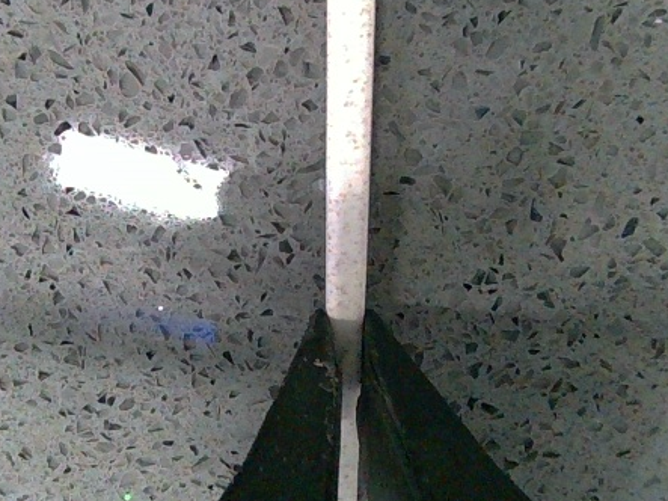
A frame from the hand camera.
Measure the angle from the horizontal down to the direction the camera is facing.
70 degrees
